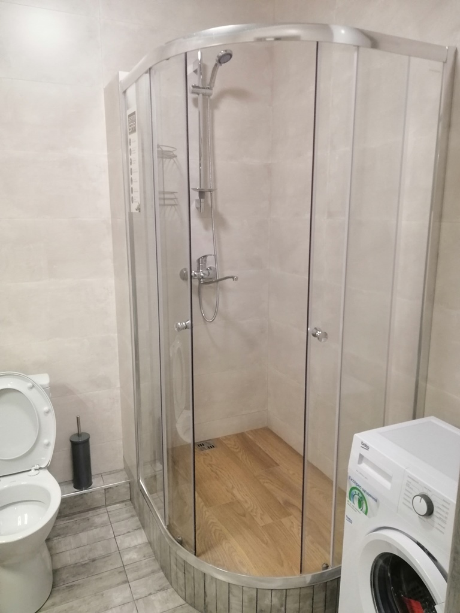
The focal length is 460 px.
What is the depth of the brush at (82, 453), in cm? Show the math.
Edges: (78, 415), (82, 490)
Real size parallel to the image plane ≈ 39.1 cm
Size in the image = √((82 − 78)² + (490 − 415)²) = 75 px
Depth = focal length × real size / size in the image = 460 × 39.1 / 75 = 239.8 cm
